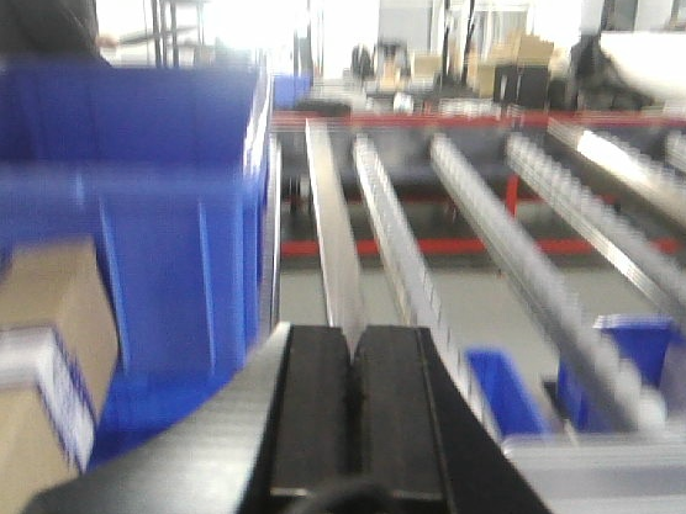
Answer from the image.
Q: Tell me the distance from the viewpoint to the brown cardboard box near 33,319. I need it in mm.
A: 349mm.
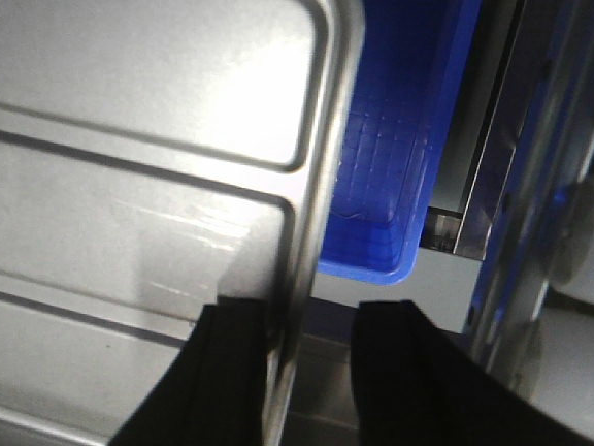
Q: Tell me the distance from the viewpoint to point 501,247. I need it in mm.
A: 182mm.
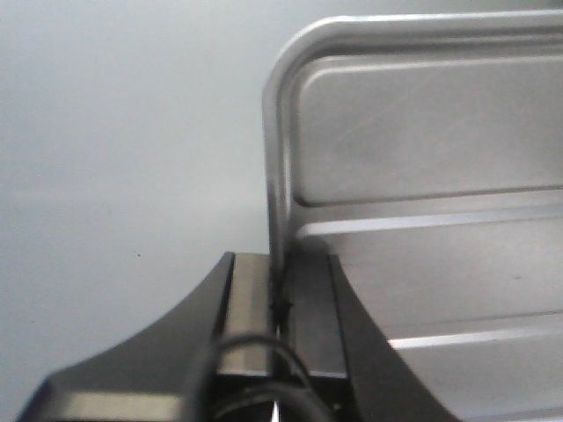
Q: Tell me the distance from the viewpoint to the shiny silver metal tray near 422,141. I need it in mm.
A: 112mm.
